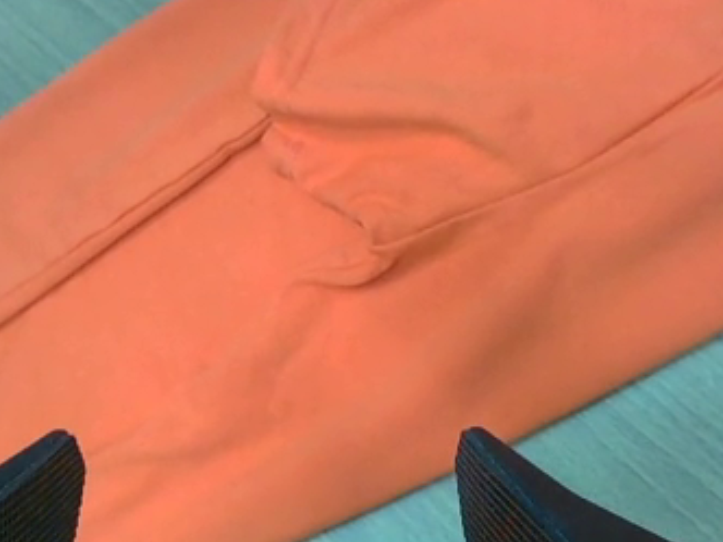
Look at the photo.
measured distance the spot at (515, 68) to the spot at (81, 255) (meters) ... 0.21
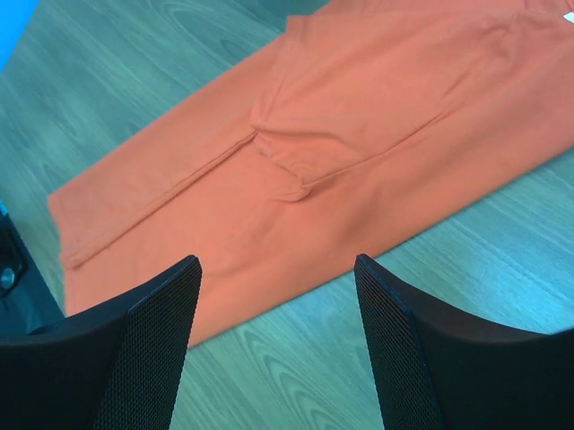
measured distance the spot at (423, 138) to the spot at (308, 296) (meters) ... 0.16
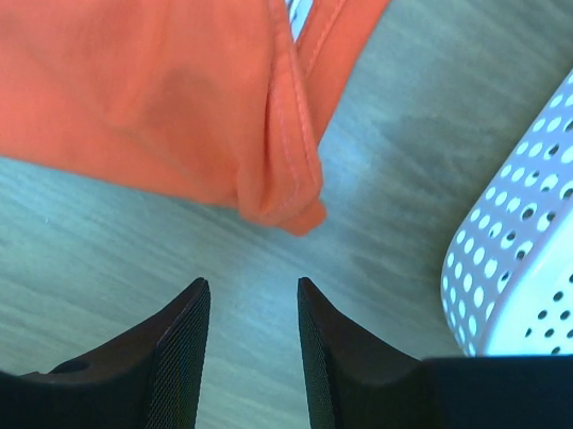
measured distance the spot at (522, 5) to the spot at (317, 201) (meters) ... 0.12
